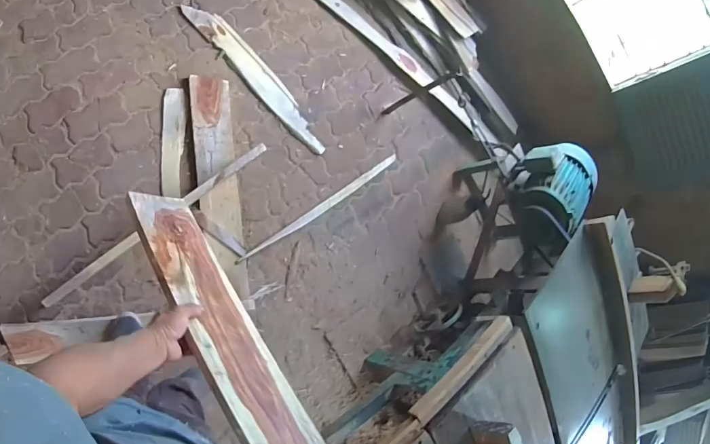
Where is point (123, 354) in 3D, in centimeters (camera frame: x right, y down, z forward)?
(-28.6, 17.8, 45.8)

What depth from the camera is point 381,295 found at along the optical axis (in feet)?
5.57

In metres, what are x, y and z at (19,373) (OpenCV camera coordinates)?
(-0.283, 0.146, 0.265)

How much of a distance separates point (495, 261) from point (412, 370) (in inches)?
38.17

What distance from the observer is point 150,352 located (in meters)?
0.54

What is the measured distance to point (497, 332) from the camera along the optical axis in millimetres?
849

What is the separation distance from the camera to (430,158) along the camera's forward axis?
6.359ft

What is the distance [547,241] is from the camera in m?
1.49

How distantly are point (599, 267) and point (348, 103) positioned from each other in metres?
1.16

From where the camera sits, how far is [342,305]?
1.59 metres

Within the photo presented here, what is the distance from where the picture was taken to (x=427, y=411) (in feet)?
2.46

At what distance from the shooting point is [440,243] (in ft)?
6.05

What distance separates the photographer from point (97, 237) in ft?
3.76

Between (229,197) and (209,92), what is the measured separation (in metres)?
0.39

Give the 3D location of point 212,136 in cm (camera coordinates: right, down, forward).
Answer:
(-48.3, -29.3, 135.2)
